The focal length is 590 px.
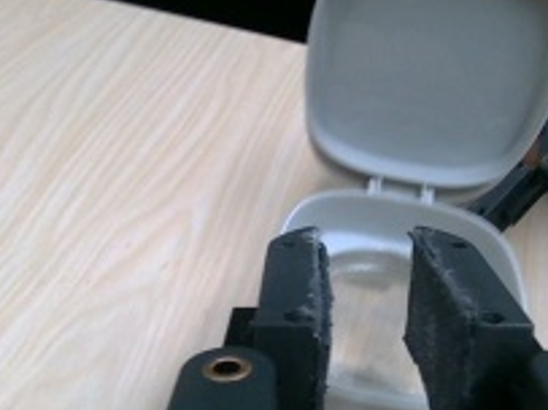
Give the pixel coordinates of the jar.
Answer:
[473,238]

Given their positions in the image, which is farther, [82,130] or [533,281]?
[82,130]

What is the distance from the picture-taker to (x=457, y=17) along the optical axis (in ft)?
0.548

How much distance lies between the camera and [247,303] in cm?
28.6

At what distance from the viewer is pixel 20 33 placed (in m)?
0.462

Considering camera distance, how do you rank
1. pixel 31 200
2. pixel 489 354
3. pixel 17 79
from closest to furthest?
pixel 489 354 < pixel 31 200 < pixel 17 79

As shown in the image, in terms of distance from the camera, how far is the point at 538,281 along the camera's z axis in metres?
0.307

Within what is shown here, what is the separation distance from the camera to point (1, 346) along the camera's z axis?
0.854 feet

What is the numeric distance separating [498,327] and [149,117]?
1.139 ft

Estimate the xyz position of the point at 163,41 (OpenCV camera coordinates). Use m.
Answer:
(-0.084, -0.125, 0.468)

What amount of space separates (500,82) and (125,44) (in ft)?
1.140

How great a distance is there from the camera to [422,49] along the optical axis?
0.176 metres

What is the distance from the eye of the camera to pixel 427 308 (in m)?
0.093

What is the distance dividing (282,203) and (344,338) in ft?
0.321

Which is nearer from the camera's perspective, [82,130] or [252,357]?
[252,357]

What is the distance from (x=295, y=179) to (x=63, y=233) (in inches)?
5.27

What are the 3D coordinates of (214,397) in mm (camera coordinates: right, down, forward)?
(-7, 22, 65)

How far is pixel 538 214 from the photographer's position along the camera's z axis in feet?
1.140
